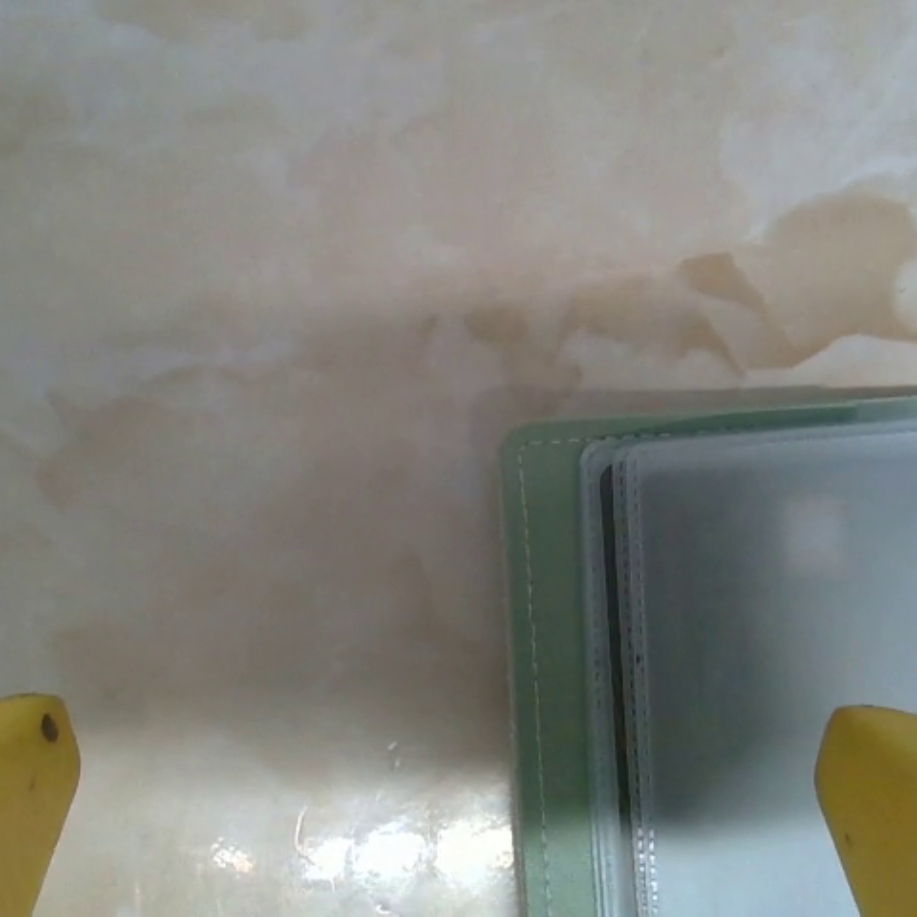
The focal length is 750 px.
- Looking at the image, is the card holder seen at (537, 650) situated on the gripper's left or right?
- right
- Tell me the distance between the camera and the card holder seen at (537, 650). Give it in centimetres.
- 12 cm
